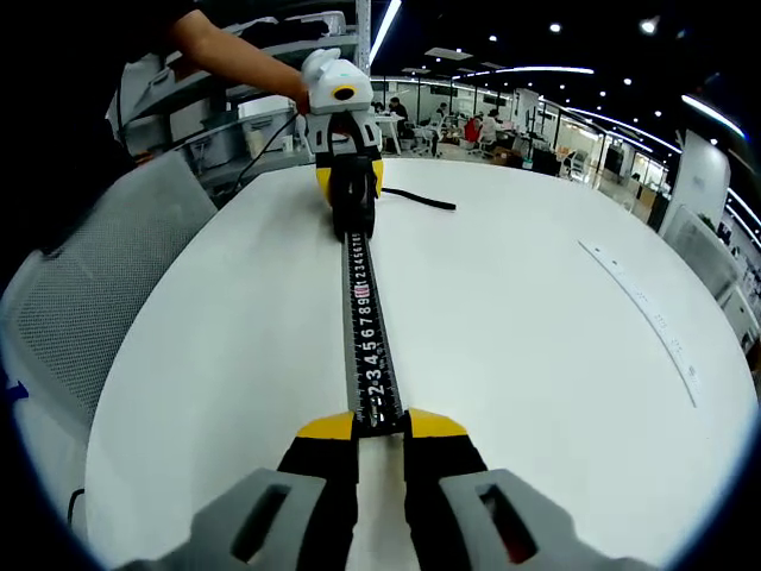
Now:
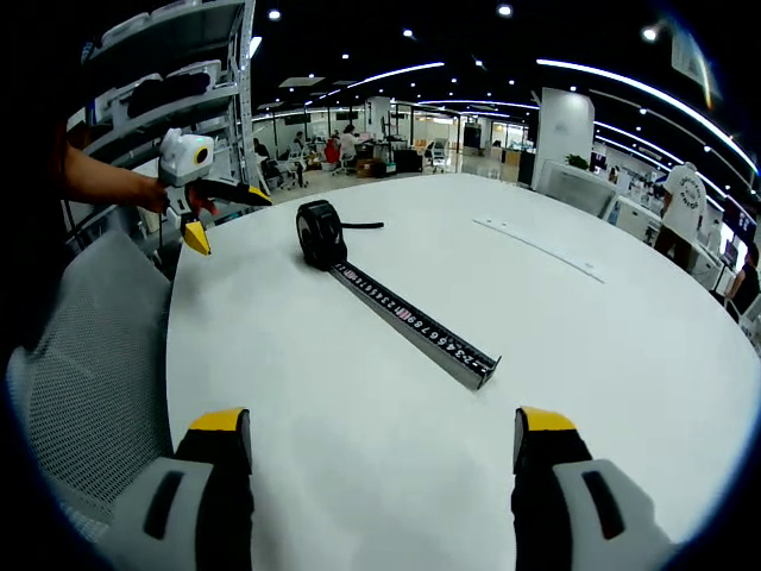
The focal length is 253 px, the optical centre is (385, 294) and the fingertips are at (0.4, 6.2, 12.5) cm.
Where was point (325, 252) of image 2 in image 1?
[343, 214]
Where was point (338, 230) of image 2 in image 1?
[365, 191]
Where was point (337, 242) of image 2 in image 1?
[364, 205]
